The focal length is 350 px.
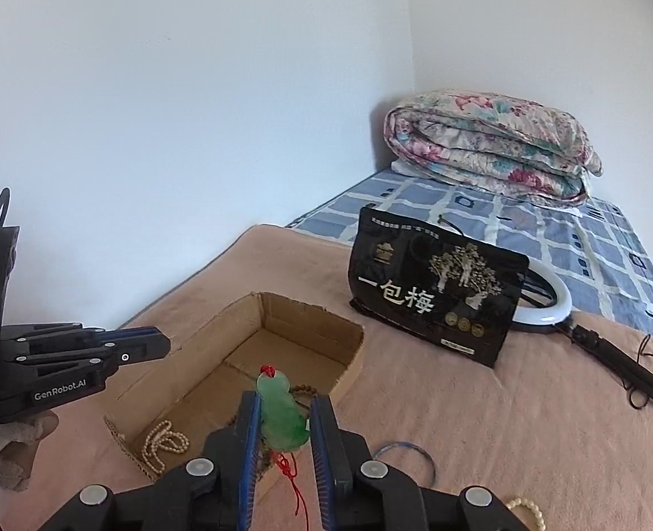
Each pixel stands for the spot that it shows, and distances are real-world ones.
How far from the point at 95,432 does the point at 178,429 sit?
0.116 m

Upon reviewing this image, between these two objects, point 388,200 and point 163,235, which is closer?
point 163,235

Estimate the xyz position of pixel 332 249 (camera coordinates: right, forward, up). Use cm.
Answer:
(1.2, 66.6, 3.0)

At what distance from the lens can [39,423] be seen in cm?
15.0

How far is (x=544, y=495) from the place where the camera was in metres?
0.243

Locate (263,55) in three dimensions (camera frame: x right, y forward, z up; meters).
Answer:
(-0.114, 0.630, 0.447)

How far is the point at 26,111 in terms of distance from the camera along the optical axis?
0.936 ft

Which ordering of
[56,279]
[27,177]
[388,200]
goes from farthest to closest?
1. [388,200]
2. [56,279]
3. [27,177]

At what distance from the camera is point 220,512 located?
0.183 ft

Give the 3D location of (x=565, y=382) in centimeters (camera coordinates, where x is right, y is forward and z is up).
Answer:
(33.2, 37.0, -14.1)

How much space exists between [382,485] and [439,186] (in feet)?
3.690

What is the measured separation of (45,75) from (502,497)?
71.5 centimetres

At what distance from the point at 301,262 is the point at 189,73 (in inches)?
15.67

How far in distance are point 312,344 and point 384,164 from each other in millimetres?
1035

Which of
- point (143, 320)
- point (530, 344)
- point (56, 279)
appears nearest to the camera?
point (56, 279)

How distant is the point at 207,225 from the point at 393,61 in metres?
1.042

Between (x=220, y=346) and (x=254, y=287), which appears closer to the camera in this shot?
(x=220, y=346)

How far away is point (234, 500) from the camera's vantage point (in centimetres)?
5.9

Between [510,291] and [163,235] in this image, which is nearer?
[510,291]

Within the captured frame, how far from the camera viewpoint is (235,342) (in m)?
0.434

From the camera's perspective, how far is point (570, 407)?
336 millimetres

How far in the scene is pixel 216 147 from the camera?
59.7cm

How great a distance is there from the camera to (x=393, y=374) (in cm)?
40.3
